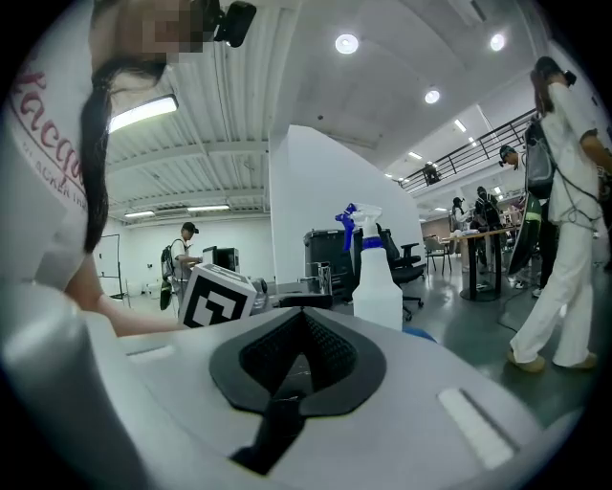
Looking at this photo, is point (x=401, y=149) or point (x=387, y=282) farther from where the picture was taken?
Point (x=401, y=149) is more distant.
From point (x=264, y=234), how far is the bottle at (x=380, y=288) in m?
Approximately 4.34 metres.
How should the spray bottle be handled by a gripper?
It should be grasped around its body and kept upright, without squeezing the trigger.
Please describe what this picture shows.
A wide-angle view from a gripper shows a white spray bottle with a blue trigger, a cube with a black-and-white marker pattern, and several people in a bright indoor workspace with office chairs and tables.
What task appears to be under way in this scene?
Several people appear to be using or testing handheld and wearable equipment in a large indoor workspace.
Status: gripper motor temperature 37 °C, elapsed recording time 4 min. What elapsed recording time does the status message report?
4 min
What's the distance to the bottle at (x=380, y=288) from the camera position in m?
It's 0.19 metres away.
